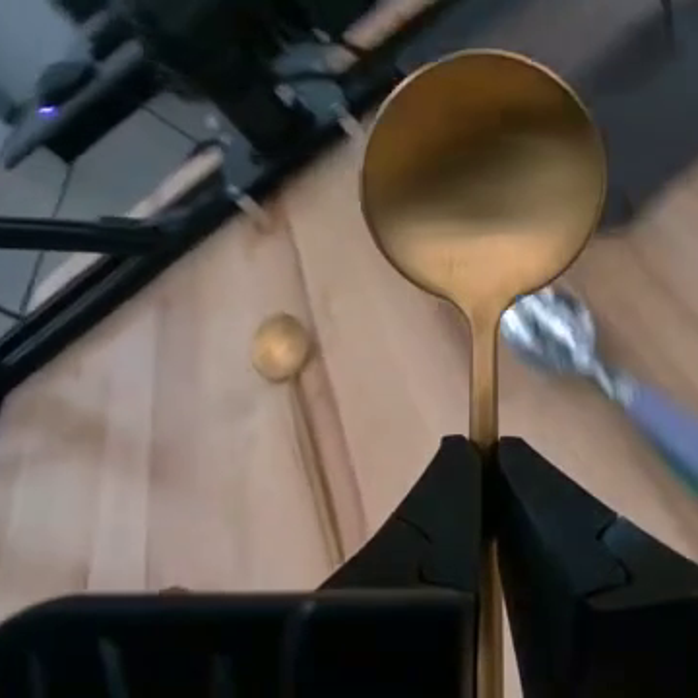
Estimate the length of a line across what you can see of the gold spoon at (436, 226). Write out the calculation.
True span ~ 3.5 cm
Edges: (361, 192), (552, 278)
Span in the image = sqrt((552 - 361)**2 + (278 - 192)**2) = 209 px
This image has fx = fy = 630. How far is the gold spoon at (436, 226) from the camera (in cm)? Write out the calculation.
Depth = focal length * true span / span in the image = 630 * 3.5 / 209 = 10.6 cm
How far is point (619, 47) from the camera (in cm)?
39.3
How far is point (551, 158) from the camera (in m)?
0.102
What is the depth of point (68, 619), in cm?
3.4
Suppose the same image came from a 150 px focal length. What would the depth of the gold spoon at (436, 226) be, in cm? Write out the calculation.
Depth = focal length * true span / span in the image = 150 * 3.5 / 209 = 2.5 cm
